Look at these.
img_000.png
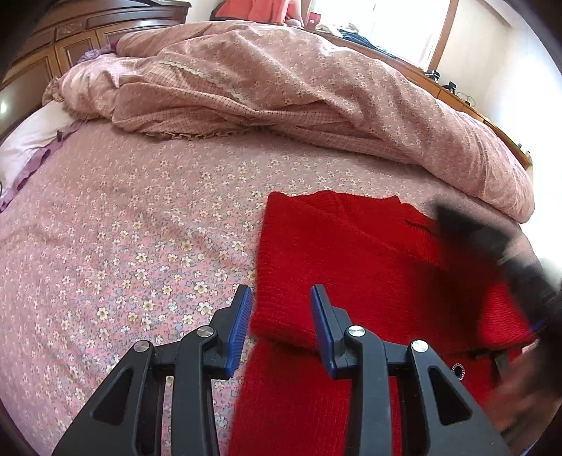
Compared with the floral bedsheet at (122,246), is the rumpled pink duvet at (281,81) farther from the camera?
Yes.
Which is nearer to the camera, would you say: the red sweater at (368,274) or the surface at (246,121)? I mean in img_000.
The red sweater at (368,274) is nearer the lens.
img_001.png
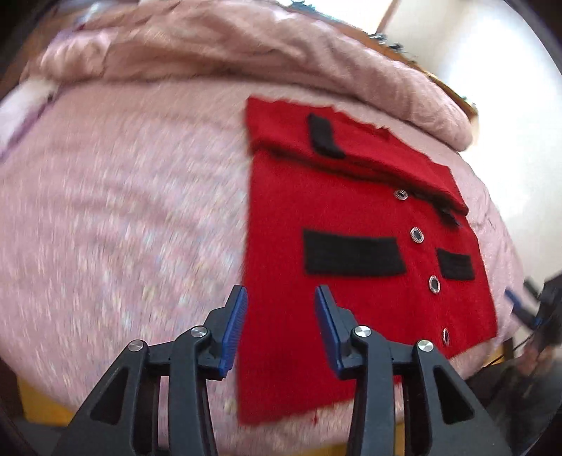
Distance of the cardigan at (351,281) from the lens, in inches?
7.5 inches from the camera.
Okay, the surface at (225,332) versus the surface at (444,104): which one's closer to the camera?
Closer: the surface at (225,332)
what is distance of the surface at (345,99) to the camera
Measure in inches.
19.3 inches, roughly.
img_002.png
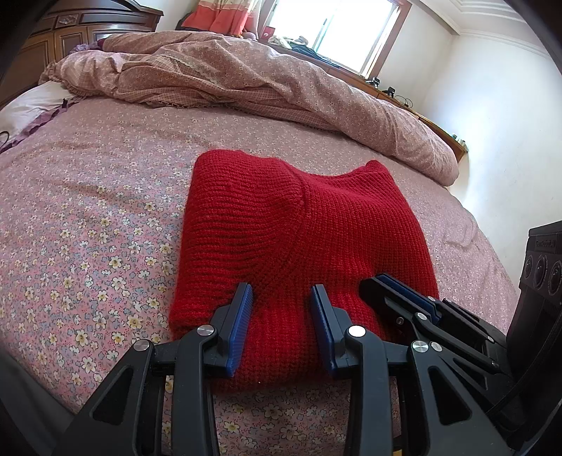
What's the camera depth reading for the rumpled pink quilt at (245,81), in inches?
Estimated at 16.1 inches.
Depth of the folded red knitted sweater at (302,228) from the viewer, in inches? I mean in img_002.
5.6 inches or so.
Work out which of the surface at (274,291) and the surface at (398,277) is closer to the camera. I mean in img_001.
The closer one is the surface at (274,291).
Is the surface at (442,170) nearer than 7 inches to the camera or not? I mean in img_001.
No.
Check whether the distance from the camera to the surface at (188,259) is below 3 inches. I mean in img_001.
No.
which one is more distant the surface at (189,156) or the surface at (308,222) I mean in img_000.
It would be the surface at (189,156).
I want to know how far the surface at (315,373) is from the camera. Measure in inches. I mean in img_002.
The surface at (315,373) sits about 3.8 inches away.
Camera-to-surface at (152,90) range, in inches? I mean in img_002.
Estimated at 14.6 inches.
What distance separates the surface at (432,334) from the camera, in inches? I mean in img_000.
It's roughly 6.6 inches from the lens.
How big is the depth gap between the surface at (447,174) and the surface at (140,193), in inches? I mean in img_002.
It's 21.8 inches deeper.
